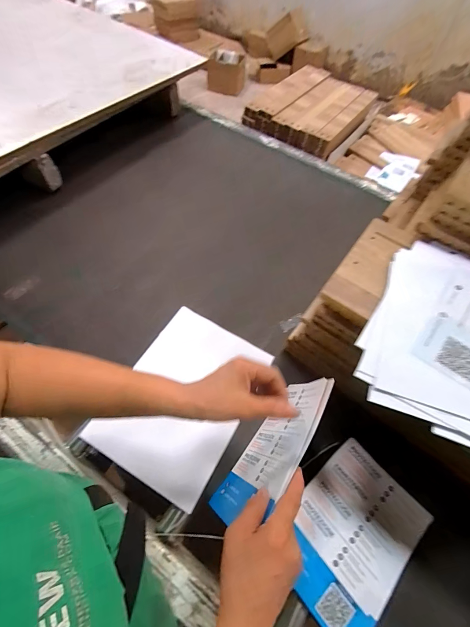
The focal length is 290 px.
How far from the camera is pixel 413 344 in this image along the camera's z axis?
33.6 centimetres

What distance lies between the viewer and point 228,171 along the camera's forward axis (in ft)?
2.706

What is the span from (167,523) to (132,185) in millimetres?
758

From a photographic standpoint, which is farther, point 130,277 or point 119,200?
point 119,200

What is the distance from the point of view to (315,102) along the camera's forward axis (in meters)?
1.524

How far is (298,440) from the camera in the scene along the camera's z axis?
35.1cm

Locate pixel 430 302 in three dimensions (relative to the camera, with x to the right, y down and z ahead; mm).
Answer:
(248, -14, 363)

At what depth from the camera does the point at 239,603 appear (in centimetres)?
24.3

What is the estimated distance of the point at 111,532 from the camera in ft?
0.963

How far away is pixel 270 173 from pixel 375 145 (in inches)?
50.36

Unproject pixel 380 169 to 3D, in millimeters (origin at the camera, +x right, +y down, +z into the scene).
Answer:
(809, -804, 1594)

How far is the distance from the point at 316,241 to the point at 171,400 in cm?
60.0

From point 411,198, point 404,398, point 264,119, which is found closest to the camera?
point 404,398

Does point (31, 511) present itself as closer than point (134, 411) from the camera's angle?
Yes

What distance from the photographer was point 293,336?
516 millimetres

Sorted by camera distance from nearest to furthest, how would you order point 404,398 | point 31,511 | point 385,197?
1. point 31,511
2. point 404,398
3. point 385,197

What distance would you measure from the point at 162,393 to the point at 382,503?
0.387 m

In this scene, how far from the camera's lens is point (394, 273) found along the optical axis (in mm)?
391

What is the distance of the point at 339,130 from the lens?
1.395 metres

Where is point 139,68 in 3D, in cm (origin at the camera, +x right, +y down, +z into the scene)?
(-28.8, -73.6, 86.0)

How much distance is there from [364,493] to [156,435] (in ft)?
1.105

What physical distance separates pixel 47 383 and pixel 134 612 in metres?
0.229

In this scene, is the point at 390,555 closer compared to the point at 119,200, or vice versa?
the point at 390,555
